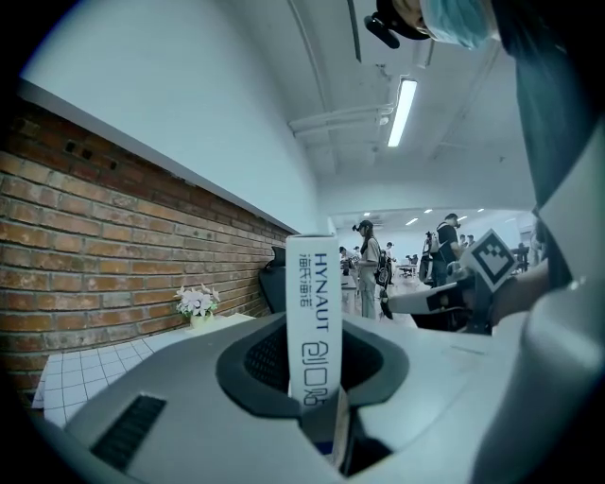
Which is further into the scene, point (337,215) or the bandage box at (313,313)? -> Point (337,215).
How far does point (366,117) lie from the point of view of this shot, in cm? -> 148.3 centimetres.
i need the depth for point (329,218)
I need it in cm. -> 330.7 centimetres.
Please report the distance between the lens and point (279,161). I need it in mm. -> 1332 millimetres.
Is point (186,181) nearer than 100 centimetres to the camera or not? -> Yep.
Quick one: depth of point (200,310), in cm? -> 47.6 centimetres.
